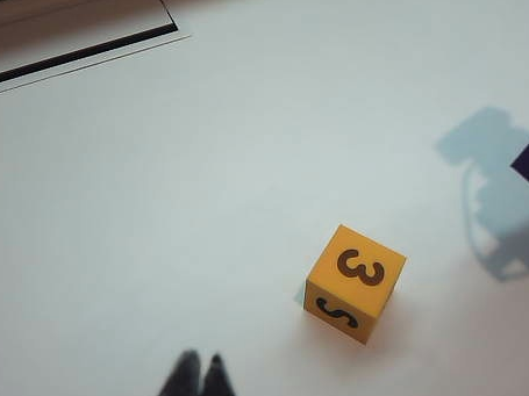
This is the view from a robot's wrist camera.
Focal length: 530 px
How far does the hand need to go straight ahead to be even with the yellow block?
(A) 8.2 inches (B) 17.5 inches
(A)
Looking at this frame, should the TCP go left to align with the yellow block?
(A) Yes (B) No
(B)
